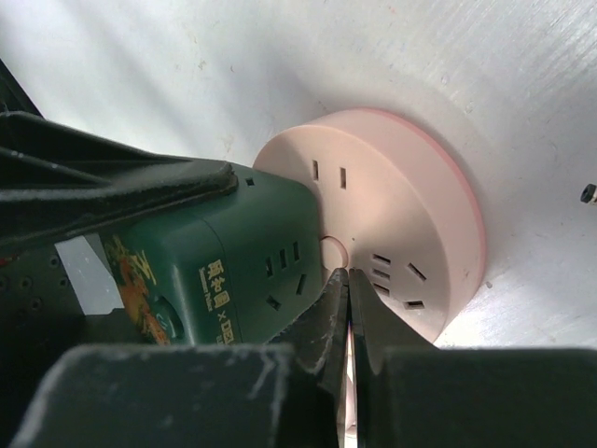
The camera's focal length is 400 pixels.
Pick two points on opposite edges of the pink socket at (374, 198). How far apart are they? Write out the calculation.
True size: about 8.6 cm
Opposite edges: (294, 127), (477, 289)
Apparent size = sqrt((477 - 294)^2 + (289 - 127)^2) = 244 px
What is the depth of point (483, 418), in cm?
3.1
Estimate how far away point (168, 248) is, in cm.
11.2
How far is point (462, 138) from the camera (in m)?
0.133
